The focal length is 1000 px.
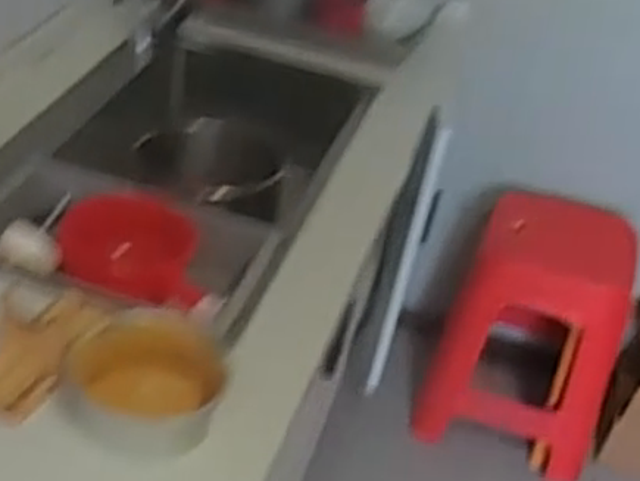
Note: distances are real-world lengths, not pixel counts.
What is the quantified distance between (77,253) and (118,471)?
0.393m

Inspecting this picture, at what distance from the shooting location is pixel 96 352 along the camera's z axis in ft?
3.405

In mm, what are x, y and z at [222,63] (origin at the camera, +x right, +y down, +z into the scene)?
(-182, -327, 1882)

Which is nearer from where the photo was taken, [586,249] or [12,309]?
[12,309]

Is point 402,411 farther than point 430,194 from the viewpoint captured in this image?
Yes

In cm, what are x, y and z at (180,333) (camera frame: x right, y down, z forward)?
(-15.1, 10.0, 106.9)

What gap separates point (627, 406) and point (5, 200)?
1458 millimetres

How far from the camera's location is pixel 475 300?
2124 mm

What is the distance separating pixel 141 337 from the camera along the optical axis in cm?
105.7

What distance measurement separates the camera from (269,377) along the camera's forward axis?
1.108 metres

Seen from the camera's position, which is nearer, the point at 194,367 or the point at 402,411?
the point at 194,367

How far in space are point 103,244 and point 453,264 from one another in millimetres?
1138

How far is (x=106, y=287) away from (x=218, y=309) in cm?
19.4

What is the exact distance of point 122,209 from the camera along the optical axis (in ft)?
4.263

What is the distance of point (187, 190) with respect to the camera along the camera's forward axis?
4.730 ft

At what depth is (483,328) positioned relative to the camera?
6.968ft

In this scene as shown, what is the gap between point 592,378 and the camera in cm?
210.0

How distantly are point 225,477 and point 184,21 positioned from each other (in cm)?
105.7

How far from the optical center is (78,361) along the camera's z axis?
3.378 feet

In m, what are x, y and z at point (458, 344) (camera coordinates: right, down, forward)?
(0.293, 0.224, 2.153)

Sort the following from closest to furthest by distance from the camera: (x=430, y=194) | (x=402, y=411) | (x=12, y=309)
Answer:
(x=12, y=309), (x=430, y=194), (x=402, y=411)

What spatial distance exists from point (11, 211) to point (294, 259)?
0.375 metres

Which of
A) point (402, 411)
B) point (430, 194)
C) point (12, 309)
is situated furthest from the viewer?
point (402, 411)
